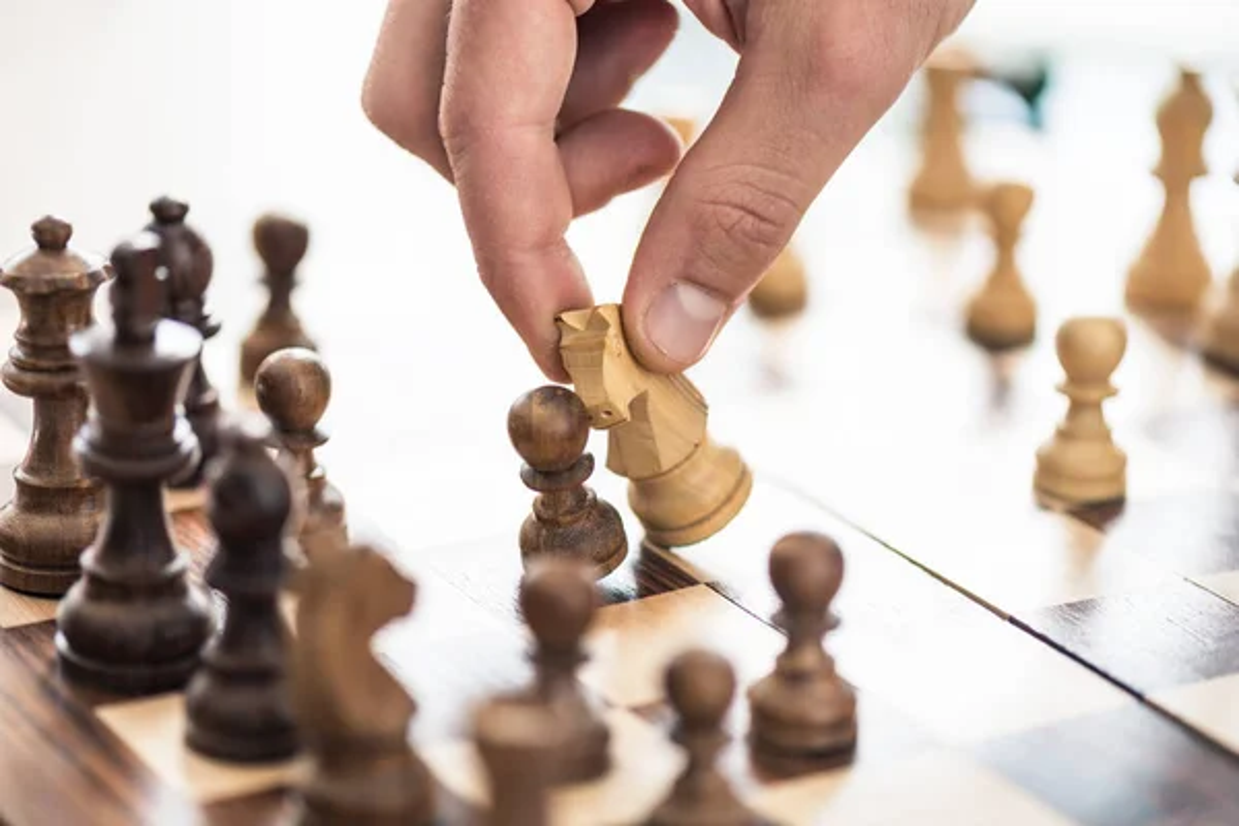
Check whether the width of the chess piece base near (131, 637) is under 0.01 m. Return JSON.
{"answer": false}
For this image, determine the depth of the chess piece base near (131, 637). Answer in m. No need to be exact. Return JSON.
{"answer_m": 0.48}
